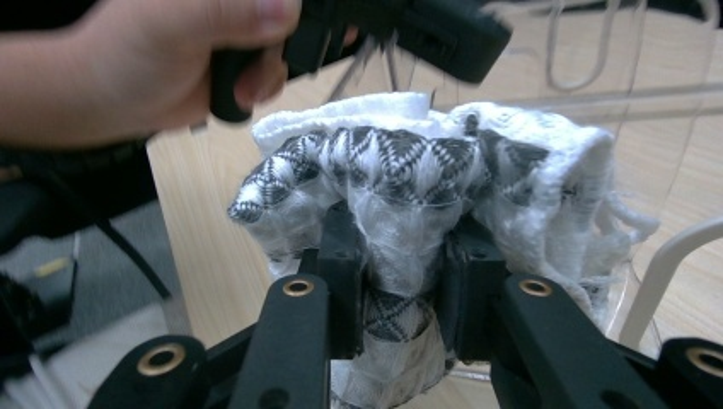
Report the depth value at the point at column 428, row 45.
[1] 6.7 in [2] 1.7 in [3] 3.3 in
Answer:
[1]
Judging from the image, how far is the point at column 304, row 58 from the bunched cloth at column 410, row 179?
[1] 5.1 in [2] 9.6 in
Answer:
[1]
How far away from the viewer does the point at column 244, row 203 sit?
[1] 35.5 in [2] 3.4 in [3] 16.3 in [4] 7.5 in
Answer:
[2]
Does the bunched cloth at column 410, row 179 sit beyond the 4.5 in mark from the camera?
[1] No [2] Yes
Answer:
[1]
